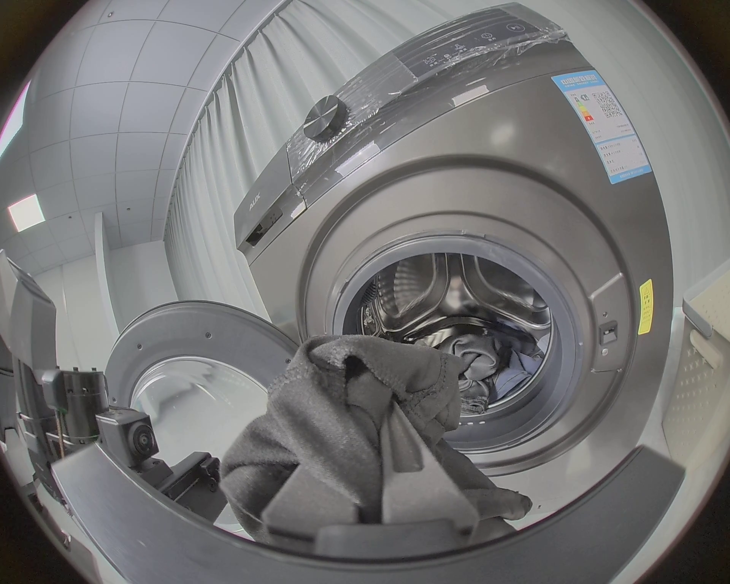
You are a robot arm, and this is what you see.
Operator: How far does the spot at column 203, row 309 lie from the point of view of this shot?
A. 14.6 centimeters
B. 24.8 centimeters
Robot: B.
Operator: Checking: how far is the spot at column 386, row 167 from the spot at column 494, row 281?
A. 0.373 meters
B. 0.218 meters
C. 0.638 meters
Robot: A.
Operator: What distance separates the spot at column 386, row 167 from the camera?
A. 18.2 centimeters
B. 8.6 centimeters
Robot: A.
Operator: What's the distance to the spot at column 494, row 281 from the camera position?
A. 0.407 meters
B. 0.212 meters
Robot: A.
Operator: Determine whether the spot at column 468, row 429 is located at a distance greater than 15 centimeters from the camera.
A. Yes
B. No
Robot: A.
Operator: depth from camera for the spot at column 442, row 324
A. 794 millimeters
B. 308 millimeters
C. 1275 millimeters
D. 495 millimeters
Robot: D.
